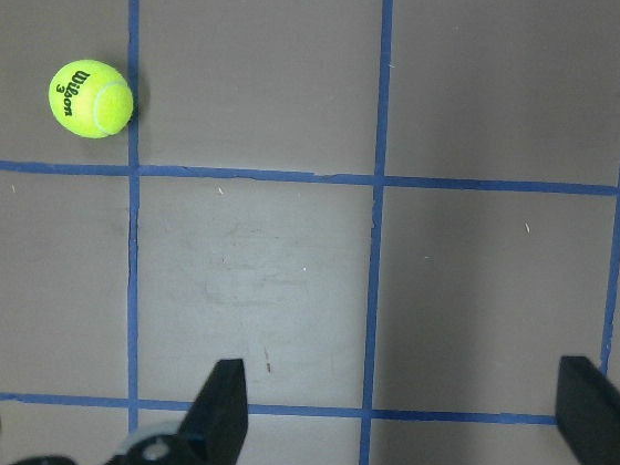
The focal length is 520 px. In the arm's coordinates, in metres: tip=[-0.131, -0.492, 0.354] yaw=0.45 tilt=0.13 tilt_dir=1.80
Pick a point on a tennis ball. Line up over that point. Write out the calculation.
Tennis ball: pixel (90, 93)
Spot straight below the gripper: (373, 253)
Gap right in the picture ~ -0.242 m
Gap up in the picture ~ 0.146 m
Picture right, in the arm's axes = (cos(yaw), sin(yaw)) = (cos(0.45), sin(0.45)) = (0.900, 0.435)
Picture up, in the arm's axes = (-sin(yaw), cos(yaw)) = (-0.435, 0.900)
Move = gap right * picture right + gap up * picture up = -0.242 * (0.900, 0.435) + 0.146 * (-0.435, 0.900) = (-0.281, 0.026) m
Goal = tip + move = (-0.131, -0.492) + (-0.281, 0.026) = (-0.412, -0.466) m
Distance to move = sqrt((-0.281)**2 + 0.026**2) = 0.282 m
Lined up already (within 0.02 m)? 0.282 >= 0.02, so no
